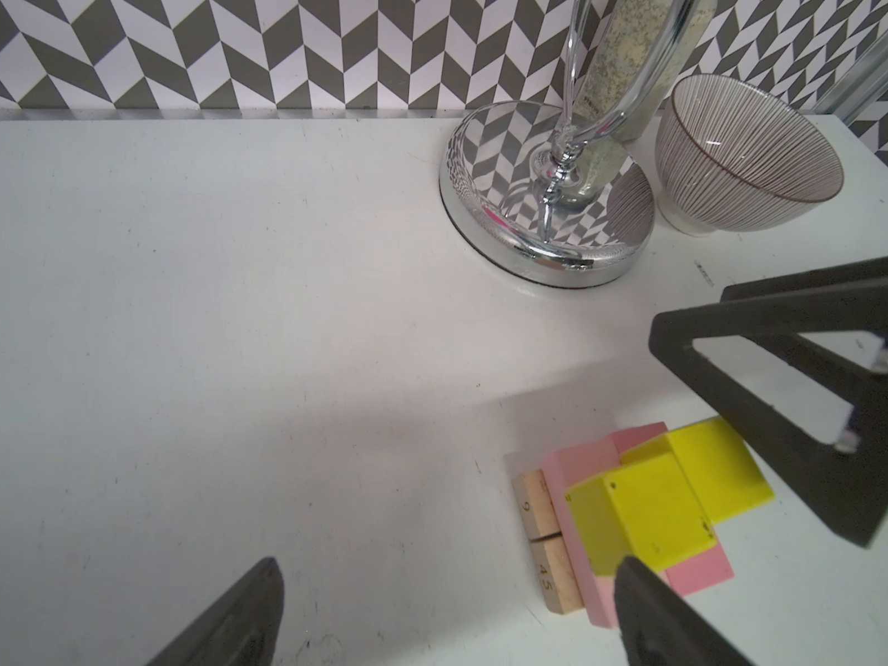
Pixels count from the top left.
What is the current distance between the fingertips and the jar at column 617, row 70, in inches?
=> 13.4in
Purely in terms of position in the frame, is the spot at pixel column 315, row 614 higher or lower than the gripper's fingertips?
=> lower
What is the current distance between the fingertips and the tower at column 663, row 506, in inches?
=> 3.0in
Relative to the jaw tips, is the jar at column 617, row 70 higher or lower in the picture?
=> higher
